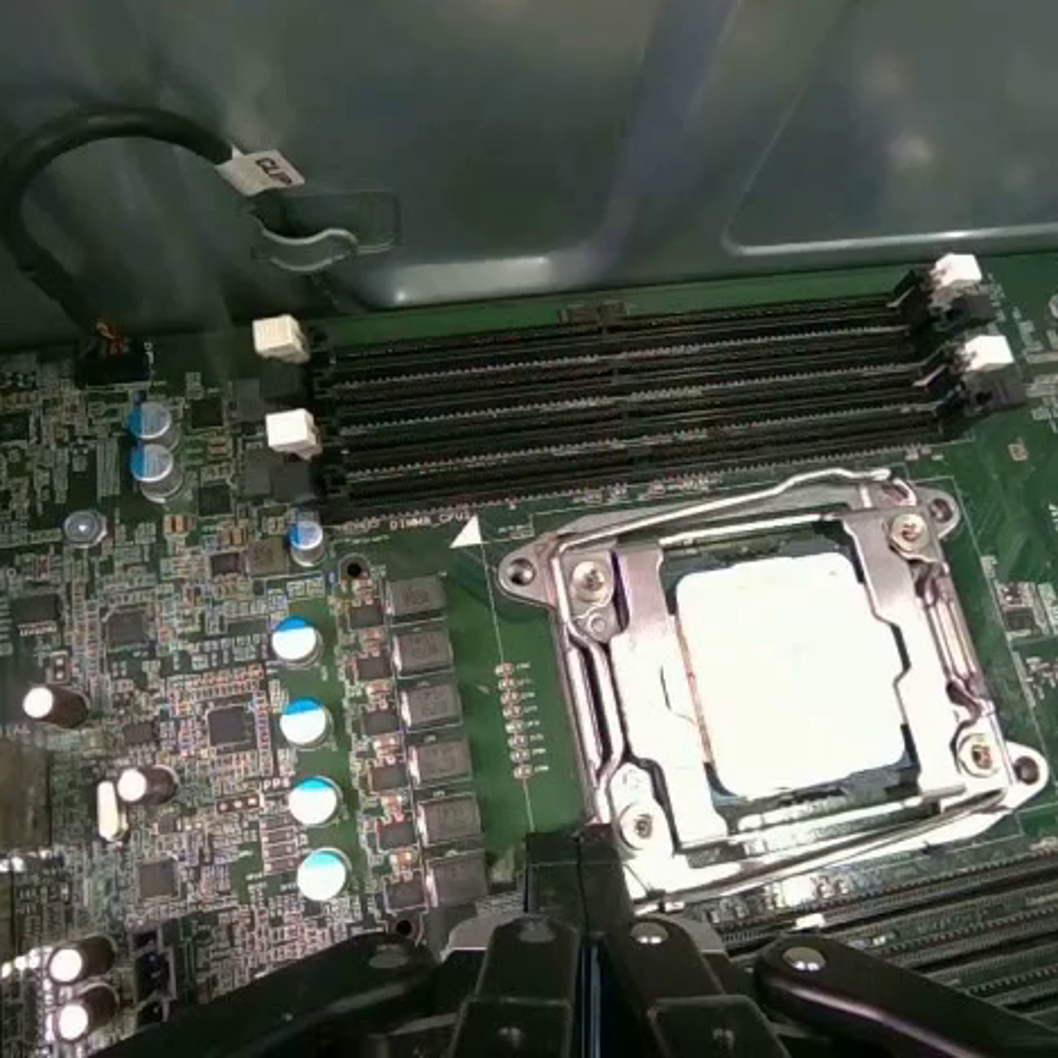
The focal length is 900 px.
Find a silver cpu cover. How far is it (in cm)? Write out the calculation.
Position in the image: (783, 713)
Edges: (714, 502), (836, 863)
Apparent size = √((836 − 714)² + (863 − 502)²) = 381 px
Real size ≈ 7.4 cm
Distance = focal length × real size ÷ apparent size = 900 × 7.4 ÷ 381 = 17.5 cm
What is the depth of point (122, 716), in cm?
16.2
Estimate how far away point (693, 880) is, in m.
0.16
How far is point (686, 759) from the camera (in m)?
0.17
